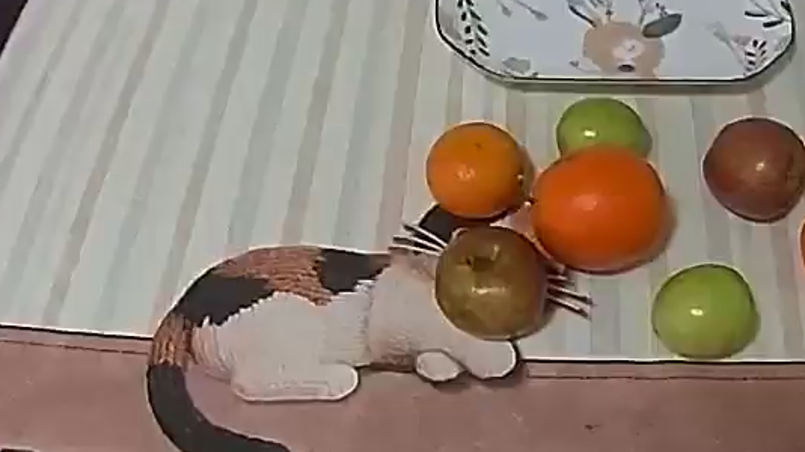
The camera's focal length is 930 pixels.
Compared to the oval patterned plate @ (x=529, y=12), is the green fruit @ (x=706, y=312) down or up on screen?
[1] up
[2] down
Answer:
2
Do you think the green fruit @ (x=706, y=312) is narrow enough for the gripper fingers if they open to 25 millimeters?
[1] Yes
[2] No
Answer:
2
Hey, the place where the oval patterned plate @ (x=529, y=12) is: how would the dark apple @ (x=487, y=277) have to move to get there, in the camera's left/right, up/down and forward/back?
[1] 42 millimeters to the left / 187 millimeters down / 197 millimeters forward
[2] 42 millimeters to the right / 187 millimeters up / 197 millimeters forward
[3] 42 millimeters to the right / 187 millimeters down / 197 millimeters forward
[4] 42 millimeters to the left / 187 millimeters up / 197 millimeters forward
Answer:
2
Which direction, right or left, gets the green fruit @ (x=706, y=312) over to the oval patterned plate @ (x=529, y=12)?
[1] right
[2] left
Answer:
2
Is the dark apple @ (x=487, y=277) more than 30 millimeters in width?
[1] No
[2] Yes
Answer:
2
